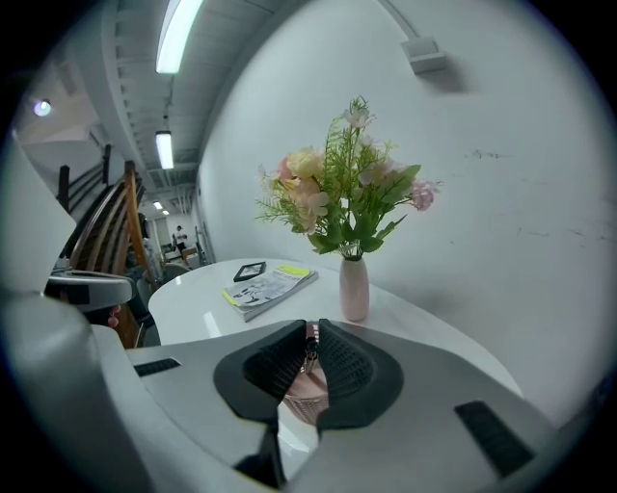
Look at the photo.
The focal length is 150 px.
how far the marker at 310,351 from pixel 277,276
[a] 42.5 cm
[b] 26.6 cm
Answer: [a]
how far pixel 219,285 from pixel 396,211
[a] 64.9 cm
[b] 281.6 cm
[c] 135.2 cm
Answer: [a]
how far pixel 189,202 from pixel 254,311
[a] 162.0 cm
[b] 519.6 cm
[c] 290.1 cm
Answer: [b]
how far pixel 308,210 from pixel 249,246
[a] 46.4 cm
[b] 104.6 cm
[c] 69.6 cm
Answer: [b]
